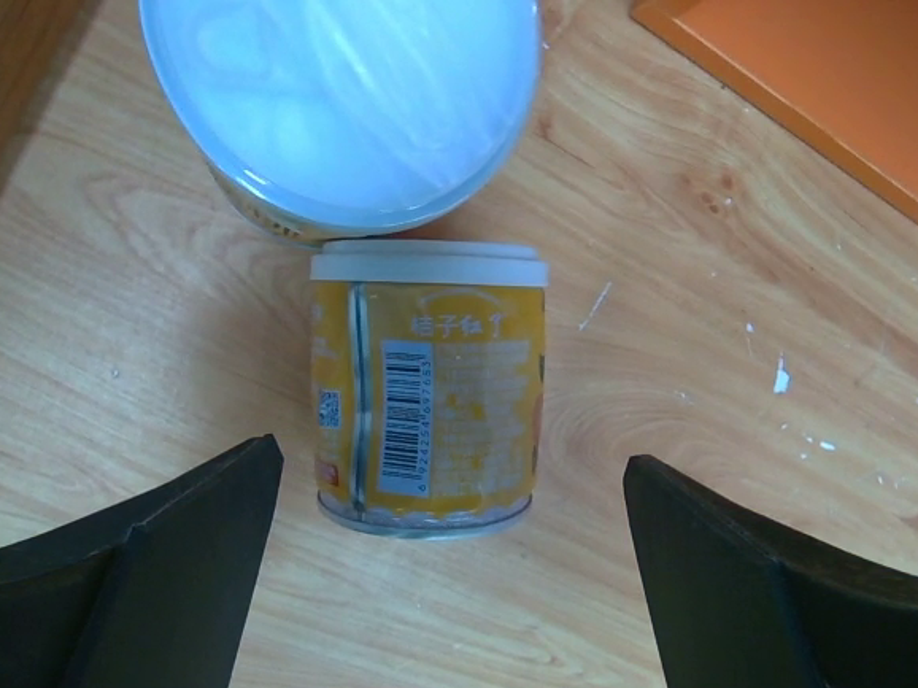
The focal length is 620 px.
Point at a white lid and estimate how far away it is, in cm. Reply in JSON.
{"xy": [399, 261], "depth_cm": 14.6}
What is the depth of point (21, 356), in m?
0.18
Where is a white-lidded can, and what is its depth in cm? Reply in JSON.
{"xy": [342, 118], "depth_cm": 11.4}
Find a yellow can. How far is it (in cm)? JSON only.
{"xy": [428, 326], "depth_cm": 14.8}
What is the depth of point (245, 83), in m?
0.11
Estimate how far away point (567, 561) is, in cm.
24.4
